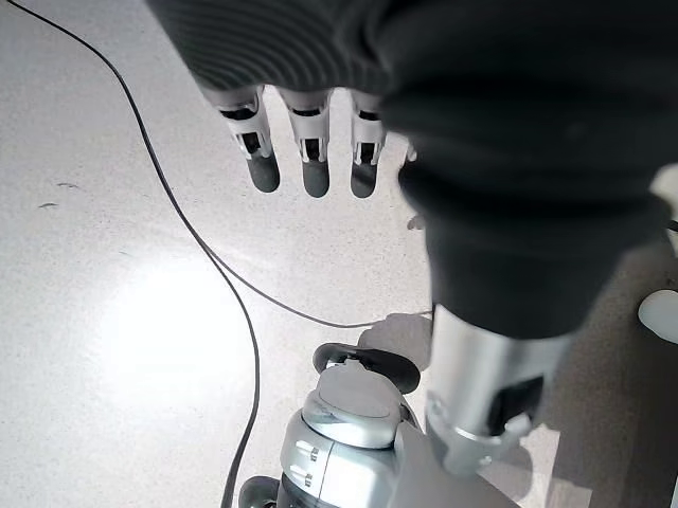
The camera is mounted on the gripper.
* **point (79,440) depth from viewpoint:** 23.5 inches
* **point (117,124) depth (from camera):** 24.9 inches
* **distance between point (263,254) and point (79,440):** 18.6 inches
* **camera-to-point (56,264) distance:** 24.3 inches
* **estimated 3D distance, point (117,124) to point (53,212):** 8.1 inches
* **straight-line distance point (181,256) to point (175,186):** 5.3 inches
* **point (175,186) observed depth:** 24.7 inches
